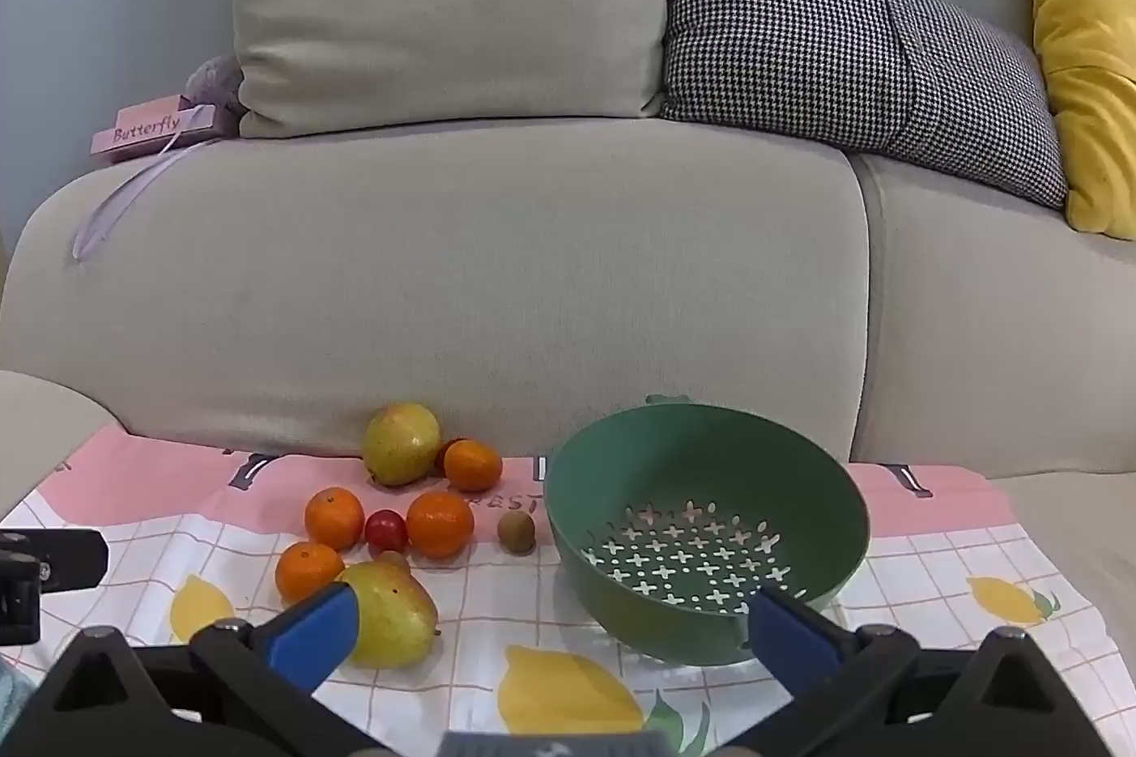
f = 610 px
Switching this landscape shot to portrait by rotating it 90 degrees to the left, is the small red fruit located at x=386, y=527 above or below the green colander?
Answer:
Below
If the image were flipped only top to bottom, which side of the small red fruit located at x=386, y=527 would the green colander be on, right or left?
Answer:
Right
